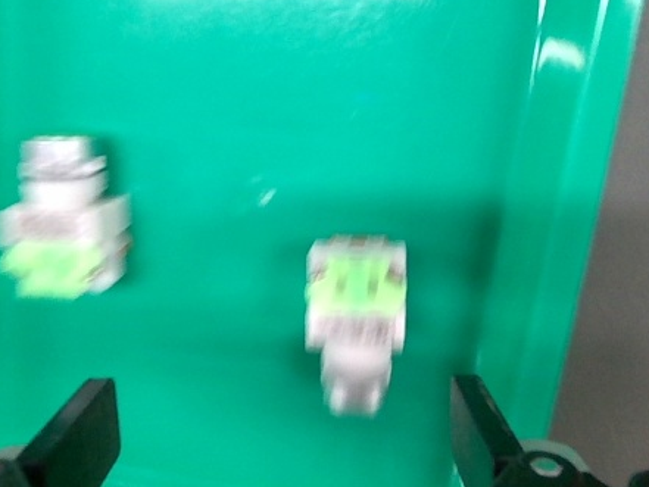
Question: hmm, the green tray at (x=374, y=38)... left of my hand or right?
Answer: Right.

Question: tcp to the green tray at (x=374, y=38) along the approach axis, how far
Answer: About 7.2 cm.

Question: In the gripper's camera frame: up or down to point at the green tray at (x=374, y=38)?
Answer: Up.

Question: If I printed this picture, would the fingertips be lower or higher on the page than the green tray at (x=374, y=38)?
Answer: Lower.

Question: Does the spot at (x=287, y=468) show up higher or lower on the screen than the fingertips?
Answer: Lower.

